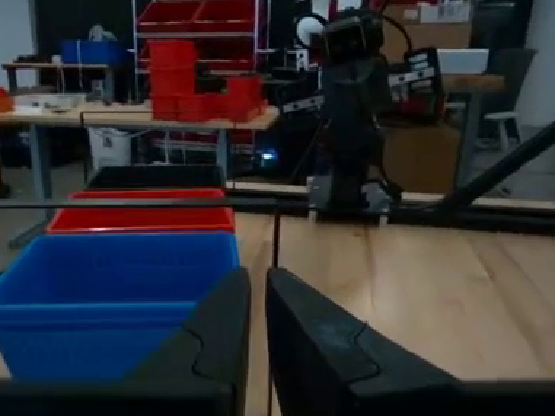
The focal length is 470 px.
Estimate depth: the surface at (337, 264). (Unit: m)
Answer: 0.586 m.
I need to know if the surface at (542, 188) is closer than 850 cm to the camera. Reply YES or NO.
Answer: YES.
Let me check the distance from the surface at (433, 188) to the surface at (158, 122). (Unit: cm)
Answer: 139.9 cm.
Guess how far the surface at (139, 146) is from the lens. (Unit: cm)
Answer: 372.2 cm.
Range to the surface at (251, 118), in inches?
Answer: 90.9 in.
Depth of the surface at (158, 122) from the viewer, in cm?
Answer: 224.2 cm.
